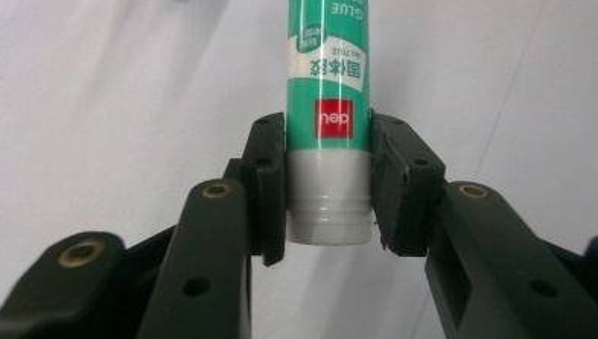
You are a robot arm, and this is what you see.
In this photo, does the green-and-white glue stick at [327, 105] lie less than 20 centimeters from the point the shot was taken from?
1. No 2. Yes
2.
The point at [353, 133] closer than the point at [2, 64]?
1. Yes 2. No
1.
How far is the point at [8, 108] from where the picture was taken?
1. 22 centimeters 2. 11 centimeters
1.
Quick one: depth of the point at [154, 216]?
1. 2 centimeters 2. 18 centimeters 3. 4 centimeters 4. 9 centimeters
2.
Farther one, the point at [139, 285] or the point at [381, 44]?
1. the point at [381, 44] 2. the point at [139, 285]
1.
